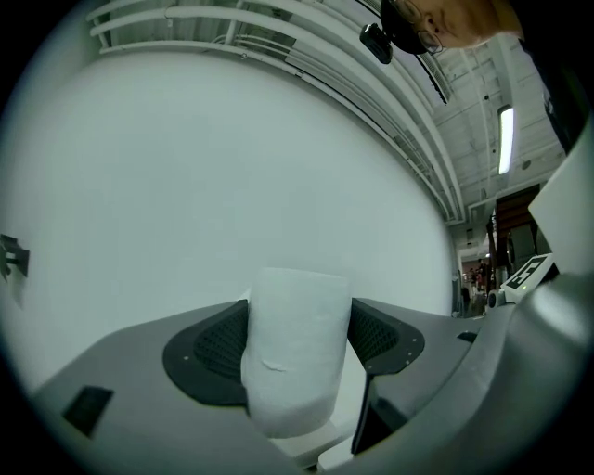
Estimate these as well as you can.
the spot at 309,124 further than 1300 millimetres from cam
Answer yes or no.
no
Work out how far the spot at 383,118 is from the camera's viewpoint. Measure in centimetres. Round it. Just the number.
96
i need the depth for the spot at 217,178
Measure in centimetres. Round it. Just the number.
36
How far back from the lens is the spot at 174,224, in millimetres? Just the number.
286
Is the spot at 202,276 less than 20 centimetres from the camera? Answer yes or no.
no
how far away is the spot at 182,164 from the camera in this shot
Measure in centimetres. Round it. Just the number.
31
